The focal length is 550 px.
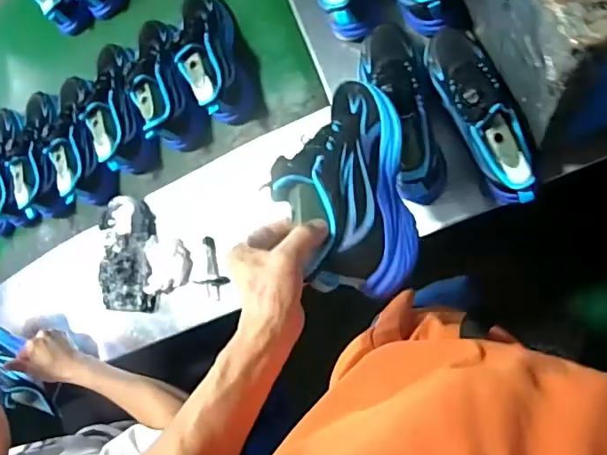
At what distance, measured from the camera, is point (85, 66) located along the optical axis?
1.02 metres

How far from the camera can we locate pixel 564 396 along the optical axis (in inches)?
13.83

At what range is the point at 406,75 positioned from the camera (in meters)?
0.71

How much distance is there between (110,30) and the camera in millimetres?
1033

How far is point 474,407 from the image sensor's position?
333 millimetres

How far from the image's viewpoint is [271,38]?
92.0 cm

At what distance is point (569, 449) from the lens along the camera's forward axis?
29.3cm

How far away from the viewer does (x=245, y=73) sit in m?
0.90
